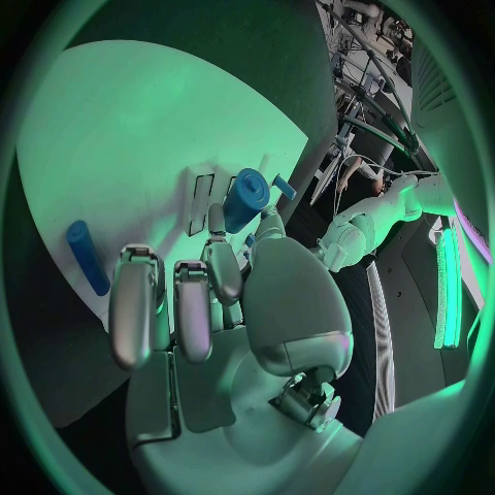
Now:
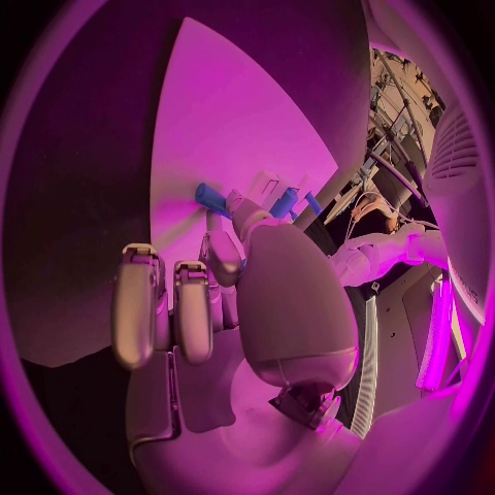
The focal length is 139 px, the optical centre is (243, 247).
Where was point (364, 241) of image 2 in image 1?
[354, 212]
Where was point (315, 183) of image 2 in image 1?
[280, 162]
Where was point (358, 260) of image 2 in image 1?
[351, 236]
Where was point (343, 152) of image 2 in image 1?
[311, 118]
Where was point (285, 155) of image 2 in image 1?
[217, 135]
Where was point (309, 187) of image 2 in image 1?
[275, 169]
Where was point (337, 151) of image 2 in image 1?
[302, 117]
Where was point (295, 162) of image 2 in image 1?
[240, 141]
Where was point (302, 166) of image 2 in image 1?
[255, 145]
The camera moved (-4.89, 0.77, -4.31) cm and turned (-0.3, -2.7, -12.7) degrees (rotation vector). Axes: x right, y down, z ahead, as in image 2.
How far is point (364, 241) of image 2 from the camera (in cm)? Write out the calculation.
Match in image 1: (354, 212)
Lens distortion: too large to triangulate
Depth by eye: about 30.9 cm
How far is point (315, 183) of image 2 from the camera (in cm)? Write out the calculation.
Match in image 1: (280, 162)
Lens distortion: too large to triangulate
Depth by eye: about 26.8 cm
